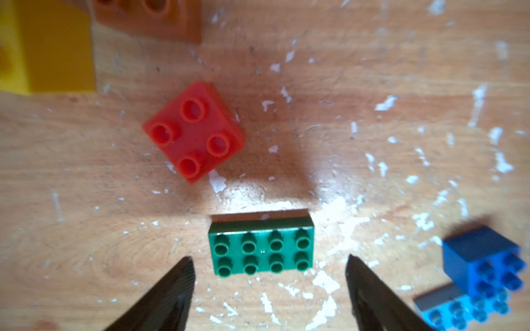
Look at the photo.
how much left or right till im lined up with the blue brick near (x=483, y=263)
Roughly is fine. Right by 14cm.
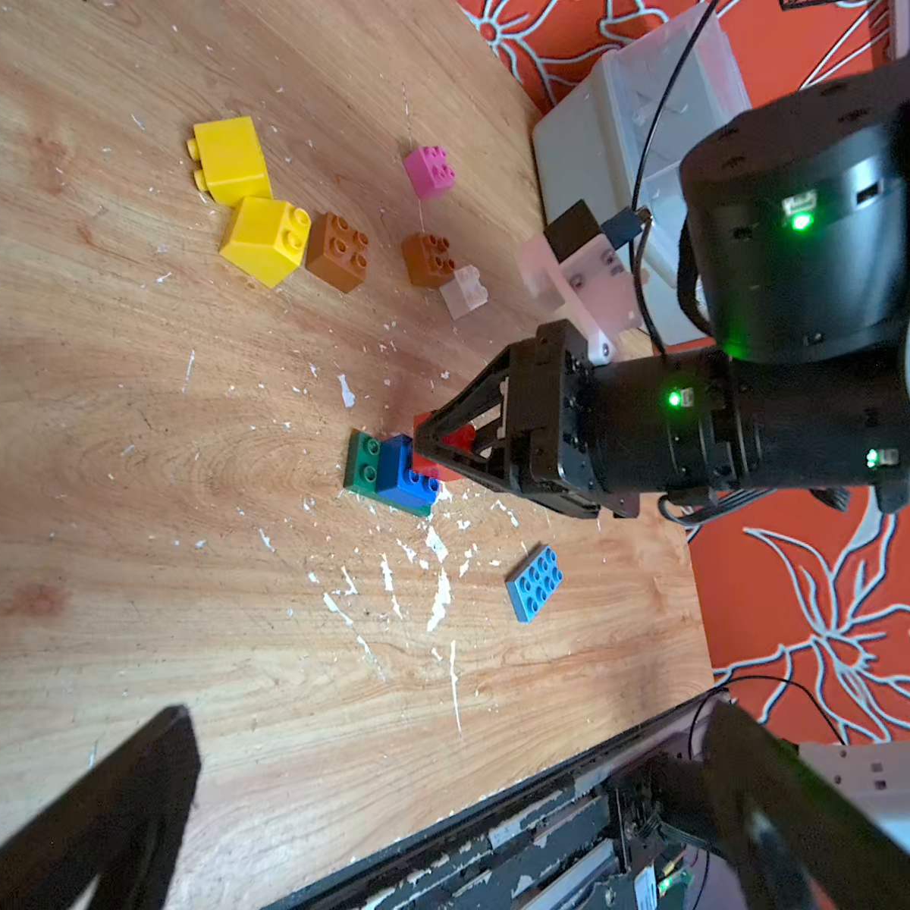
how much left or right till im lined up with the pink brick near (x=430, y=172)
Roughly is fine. Left by 1cm.
